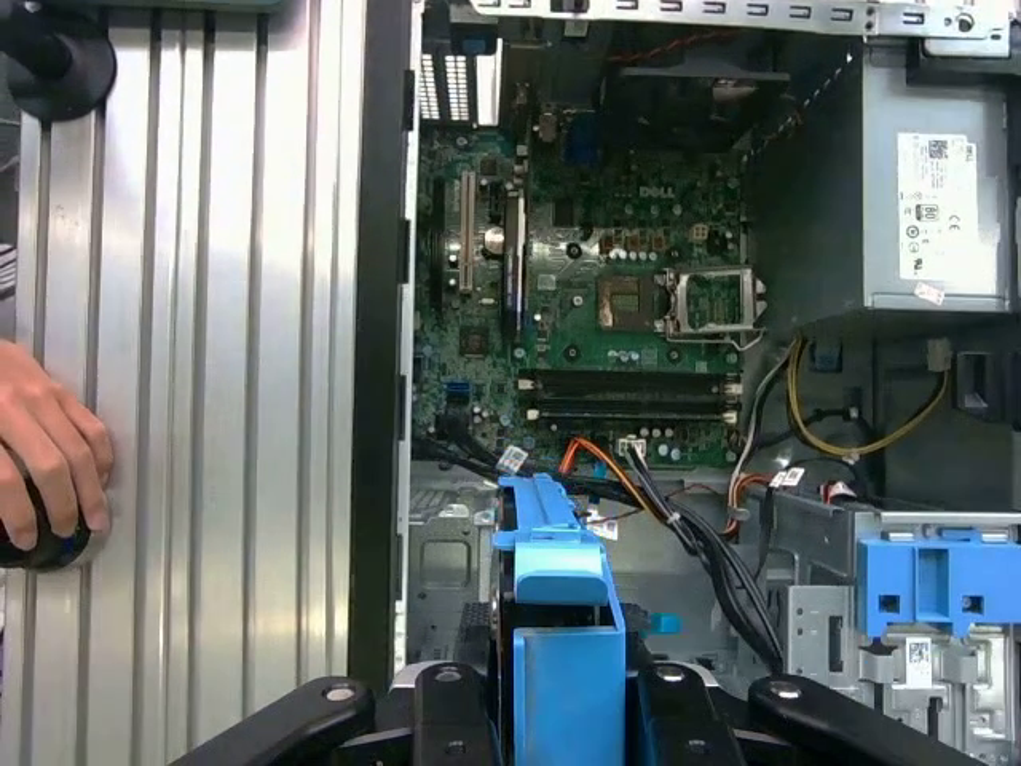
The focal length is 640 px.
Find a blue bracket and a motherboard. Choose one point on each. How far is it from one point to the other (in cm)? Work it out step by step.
Blue bracket: at (951, 581), depth ≈ 30.8 cm
Motherboard: at (586, 291), depth ≈ 46.3 cm
Gap in the image plane ≈ 23.1 cm
Depth gap = 46.3 - 30.8 = 15.5 cm
Distance = √(gap in the image plane² + depth gap²) = √(23.1² + 15.5²) = 27.8 cm
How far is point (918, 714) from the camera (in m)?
0.316
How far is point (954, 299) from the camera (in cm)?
32.7
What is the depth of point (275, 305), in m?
0.474
